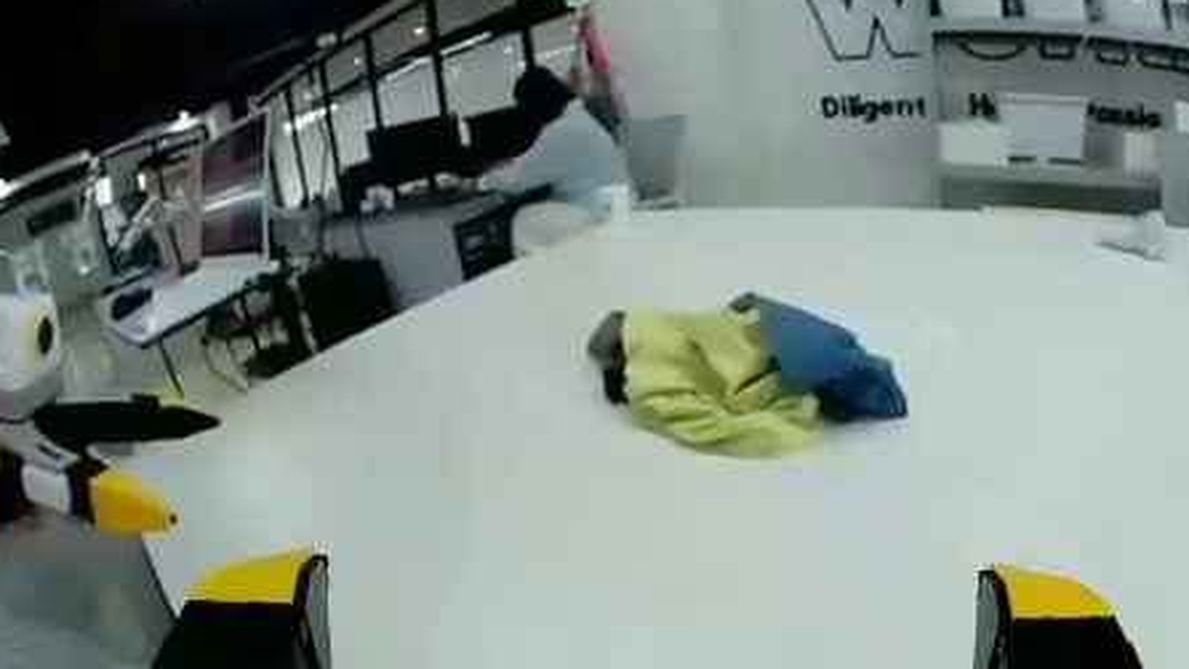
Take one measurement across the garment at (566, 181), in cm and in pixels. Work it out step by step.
Real span ≈ 33.9 cm
Edges: (533, 143), (586, 204)
Apparent span = √((586 - 533)² + (204 - 143)²) = 81 px
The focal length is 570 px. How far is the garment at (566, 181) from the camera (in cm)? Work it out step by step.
Depth = focal length · real span / apparent span = 570 · 33.9 / 81 = 238.6 cm
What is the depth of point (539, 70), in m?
2.289
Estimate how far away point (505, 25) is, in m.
3.829
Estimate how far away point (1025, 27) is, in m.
1.456
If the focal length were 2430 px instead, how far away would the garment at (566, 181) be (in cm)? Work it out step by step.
Depth = focal length · real span / apparent span = 2430 · 33.9 / 81 = 1017.0 cm
